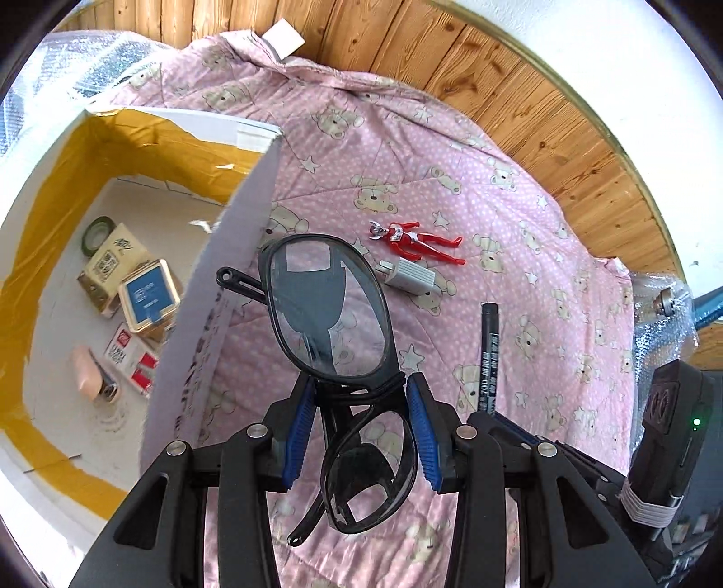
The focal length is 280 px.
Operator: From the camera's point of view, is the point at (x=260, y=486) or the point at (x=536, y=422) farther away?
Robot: point at (x=536, y=422)
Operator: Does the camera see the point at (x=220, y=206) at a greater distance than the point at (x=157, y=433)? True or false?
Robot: true
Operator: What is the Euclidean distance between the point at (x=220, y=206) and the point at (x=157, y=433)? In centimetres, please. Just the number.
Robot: 22.8
